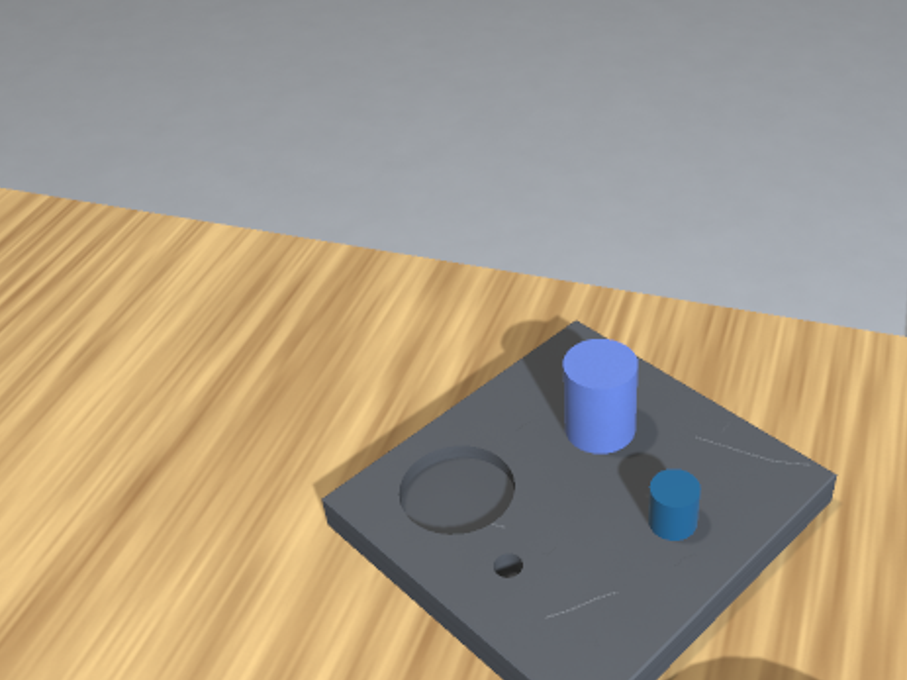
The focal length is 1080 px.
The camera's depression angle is 41°.
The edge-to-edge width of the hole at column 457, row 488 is 3 cm.
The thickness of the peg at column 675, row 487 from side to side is 1 cm.
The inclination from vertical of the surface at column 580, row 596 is 90°.
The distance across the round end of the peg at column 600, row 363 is 2 cm.
